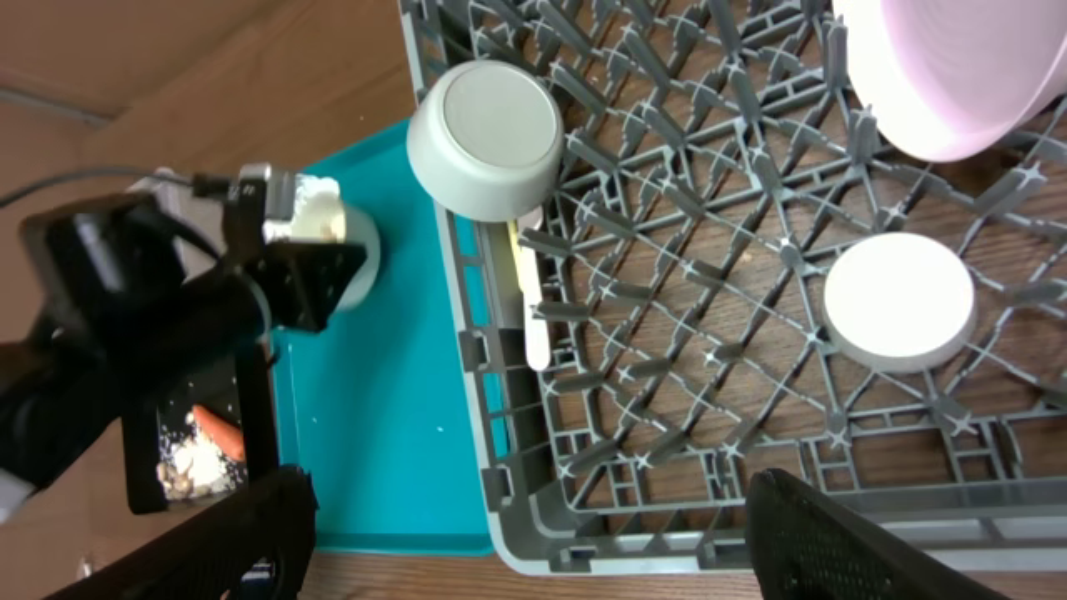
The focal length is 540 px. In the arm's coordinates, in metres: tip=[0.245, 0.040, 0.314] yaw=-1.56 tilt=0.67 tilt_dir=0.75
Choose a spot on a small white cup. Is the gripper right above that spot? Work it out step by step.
Small white cup: pixel (487, 122)
Where the gripper would land: (748, 369)
Gap right in the picture: about -0.153 m
Gap up in the picture: about 0.168 m
Picture right, in the arm's axes = (cos(yaw), sin(yaw)) = (cos(-1.56), sin(-1.56)) = (0.011, -1.000)
Picture up, in the arm's axes = (-sin(yaw), cos(yaw)) = (1.000, 0.011)
Move = gap right * picture right + gap up * picture up = -0.153 * (0.011, -1.000) + 0.168 * (1.000, 0.011) = (0.166, 0.155) m
New position = tip + move = (0.245, 0.040) + (0.166, 0.155) = (0.411, 0.195) m
Distance to move = sqrt(0.166^2 + 0.155^2) = 0.227 m
Lined up (within 0.02 m)? 0.227 >= 0.02, so no
